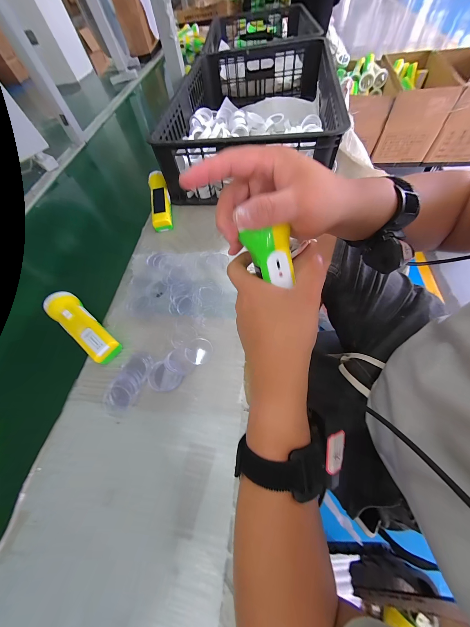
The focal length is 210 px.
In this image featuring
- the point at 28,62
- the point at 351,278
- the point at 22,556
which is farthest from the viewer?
the point at 28,62

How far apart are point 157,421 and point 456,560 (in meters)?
0.30

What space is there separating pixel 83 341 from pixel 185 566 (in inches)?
12.31

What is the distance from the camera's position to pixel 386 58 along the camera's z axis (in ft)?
2.88

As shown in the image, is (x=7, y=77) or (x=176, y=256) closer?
(x=176, y=256)

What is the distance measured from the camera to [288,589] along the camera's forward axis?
168mm

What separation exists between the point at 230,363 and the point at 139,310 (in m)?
0.20

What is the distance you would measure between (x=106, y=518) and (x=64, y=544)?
0.05 metres

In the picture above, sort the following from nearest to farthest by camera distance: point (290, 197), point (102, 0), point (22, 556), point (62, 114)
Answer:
point (290, 197), point (22, 556), point (62, 114), point (102, 0)

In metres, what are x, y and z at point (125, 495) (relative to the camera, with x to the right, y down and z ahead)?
(-0.134, 0.222, 0.258)

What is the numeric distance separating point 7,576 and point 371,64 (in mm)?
1569

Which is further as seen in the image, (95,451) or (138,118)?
(138,118)

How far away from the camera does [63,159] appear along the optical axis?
0.72 m

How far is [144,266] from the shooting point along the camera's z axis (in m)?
0.44

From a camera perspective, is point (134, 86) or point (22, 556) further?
point (134, 86)

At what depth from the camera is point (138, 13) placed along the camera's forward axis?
1104 millimetres

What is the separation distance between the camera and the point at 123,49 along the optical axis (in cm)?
104.5

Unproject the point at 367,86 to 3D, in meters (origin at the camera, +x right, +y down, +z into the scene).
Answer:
(0.527, -0.900, 0.836)

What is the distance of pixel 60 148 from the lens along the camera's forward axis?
796 millimetres

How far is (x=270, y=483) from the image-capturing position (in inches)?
6.18

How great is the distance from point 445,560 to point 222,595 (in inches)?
8.12

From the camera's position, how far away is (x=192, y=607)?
0.689 ft

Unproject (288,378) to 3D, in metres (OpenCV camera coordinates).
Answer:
(0.040, 0.049, 0.159)
